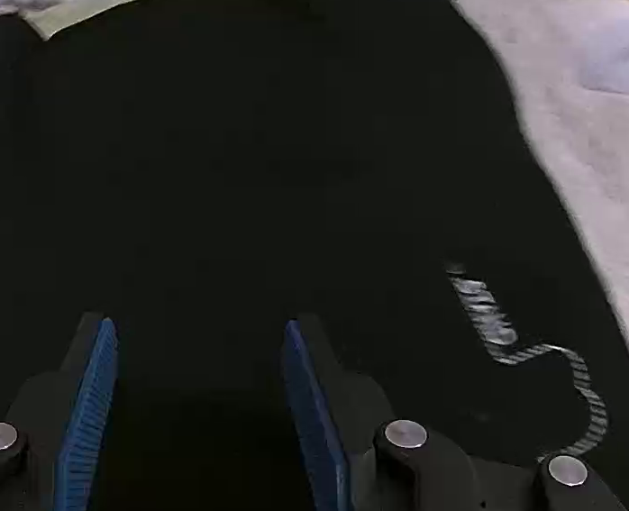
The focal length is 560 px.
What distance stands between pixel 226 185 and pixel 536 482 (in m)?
0.179

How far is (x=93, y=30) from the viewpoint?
317 mm

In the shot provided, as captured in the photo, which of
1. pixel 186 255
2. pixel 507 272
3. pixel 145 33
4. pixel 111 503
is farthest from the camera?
pixel 145 33

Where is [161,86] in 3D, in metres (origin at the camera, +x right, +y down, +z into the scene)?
(-0.081, -0.091, 0.280)

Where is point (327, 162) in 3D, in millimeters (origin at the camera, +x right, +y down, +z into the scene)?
(6, -37, 224)

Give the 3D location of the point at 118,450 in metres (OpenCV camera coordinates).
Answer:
(-0.062, 0.067, 0.169)

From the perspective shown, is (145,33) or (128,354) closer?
(128,354)

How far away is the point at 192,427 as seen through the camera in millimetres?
170

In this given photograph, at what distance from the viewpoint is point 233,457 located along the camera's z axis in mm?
163

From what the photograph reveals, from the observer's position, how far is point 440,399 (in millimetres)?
154

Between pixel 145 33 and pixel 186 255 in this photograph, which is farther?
pixel 145 33

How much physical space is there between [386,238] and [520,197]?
0.059 meters

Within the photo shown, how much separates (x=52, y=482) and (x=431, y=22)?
0.264 metres

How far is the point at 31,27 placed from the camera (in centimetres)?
33.6

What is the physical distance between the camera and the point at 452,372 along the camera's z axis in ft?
0.525

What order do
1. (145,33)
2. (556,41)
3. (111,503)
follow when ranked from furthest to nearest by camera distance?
(145,33), (556,41), (111,503)

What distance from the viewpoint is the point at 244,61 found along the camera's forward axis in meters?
0.274

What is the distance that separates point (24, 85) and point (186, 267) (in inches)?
7.93

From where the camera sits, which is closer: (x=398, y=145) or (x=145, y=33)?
(x=398, y=145)

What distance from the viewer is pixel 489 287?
18.0 centimetres

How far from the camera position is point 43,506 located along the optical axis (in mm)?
66

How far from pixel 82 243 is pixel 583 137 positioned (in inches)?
8.83

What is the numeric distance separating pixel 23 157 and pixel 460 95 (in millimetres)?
228
